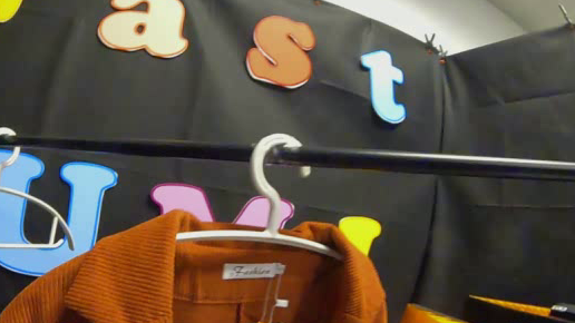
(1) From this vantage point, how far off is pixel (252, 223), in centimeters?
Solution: Roughly 84.3 centimeters.
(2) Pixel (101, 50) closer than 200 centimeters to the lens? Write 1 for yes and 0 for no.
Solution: 1
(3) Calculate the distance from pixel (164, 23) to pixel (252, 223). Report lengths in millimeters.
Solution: It's about 625 millimeters.
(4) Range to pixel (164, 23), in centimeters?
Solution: Looks like 83.5 centimeters.
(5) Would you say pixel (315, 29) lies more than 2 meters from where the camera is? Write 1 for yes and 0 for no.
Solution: 0
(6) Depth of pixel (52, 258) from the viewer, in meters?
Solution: Roughly 0.601 meters from the viewpoint.
